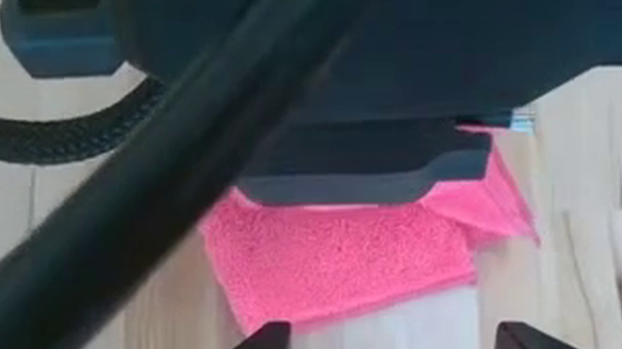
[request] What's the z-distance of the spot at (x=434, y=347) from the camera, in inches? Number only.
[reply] 12.9
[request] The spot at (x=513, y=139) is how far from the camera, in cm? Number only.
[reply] 36.2
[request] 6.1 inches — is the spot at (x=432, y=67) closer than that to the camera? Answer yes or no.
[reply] yes
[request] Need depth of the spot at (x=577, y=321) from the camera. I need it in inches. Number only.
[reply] 13.3
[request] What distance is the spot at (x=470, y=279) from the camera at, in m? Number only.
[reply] 0.338
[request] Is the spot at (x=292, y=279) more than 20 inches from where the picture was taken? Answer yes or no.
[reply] no
